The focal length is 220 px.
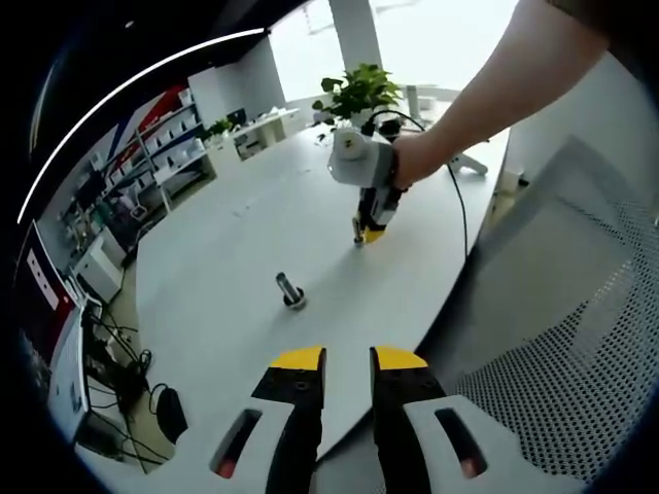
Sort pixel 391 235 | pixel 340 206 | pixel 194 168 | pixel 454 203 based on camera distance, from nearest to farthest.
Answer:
pixel 391 235, pixel 454 203, pixel 340 206, pixel 194 168

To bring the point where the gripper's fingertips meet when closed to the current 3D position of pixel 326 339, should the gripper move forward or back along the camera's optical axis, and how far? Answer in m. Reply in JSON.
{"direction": "forward", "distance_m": 0.163}

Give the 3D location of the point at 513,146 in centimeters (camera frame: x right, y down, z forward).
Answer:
(171.2, -104.7, 150.0)

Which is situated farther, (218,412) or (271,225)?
(271,225)

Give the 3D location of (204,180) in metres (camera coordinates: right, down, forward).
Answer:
(-3.255, -1.649, 4.184)

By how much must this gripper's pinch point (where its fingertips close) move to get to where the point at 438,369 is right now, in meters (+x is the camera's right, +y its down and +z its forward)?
(0.123, 0.100, 0.102)

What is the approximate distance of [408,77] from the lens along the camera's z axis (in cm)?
192.2

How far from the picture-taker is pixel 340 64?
8.126ft

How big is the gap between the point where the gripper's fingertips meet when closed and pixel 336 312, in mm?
195

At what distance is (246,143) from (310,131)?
3850 millimetres

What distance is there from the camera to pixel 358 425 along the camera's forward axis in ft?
0.662

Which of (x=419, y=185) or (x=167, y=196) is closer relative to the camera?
(x=419, y=185)

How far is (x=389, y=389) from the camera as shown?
71mm

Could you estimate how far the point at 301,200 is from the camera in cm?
57.8

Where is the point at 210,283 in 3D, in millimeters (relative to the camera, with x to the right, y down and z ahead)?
(-294, 73, 417)

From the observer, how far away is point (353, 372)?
24.6 centimetres

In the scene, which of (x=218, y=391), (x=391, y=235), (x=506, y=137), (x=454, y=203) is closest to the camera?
(x=218, y=391)

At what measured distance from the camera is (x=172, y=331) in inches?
13.19

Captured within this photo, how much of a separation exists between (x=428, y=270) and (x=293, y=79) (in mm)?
4453

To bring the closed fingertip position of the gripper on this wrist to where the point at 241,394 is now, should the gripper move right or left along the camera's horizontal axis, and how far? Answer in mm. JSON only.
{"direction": "left", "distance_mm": 144}

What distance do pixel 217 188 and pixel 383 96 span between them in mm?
894

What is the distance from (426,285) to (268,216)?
1.411 ft

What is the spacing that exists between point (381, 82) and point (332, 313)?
1003 millimetres

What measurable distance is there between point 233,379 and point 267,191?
1.880 feet

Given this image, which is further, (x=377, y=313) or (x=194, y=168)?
(x=194, y=168)

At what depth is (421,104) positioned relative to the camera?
1.249m

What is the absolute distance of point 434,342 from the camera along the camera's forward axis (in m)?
0.258
